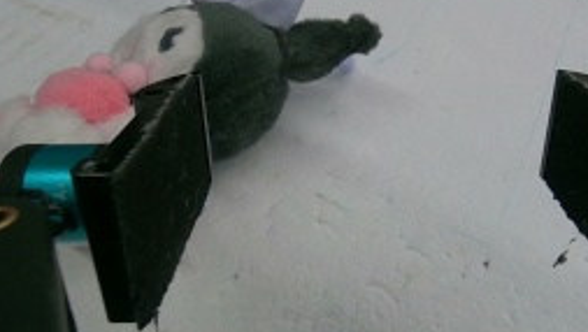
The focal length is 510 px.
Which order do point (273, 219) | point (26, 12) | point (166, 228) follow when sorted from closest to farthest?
point (166, 228), point (273, 219), point (26, 12)

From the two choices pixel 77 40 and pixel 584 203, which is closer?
pixel 584 203

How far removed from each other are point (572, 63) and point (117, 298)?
9.31 inches

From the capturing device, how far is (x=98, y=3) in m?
0.261

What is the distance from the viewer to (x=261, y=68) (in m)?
0.168

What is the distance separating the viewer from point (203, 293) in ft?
0.557

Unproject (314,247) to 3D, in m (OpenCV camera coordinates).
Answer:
(0.008, 0.028, 0.179)

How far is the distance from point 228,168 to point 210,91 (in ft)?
0.143

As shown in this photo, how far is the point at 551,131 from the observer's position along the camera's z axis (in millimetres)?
102

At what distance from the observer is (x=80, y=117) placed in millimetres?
148

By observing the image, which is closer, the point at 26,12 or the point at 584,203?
the point at 584,203

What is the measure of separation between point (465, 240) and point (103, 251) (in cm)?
13.6

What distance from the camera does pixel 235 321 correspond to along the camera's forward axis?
16.4 centimetres

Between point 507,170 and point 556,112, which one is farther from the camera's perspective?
point 507,170

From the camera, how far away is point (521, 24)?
253 mm

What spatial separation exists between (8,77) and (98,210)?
0.186 metres

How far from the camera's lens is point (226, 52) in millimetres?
164

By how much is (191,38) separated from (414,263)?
10.6 centimetres

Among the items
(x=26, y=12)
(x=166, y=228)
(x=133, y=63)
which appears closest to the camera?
(x=166, y=228)

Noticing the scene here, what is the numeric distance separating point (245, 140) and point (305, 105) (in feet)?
0.167

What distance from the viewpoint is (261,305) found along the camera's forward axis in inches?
6.58

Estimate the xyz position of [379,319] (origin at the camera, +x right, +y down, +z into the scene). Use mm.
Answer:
(28, 49, 164)

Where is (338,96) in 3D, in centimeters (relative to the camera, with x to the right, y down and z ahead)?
(2.0, -3.1, 22.2)
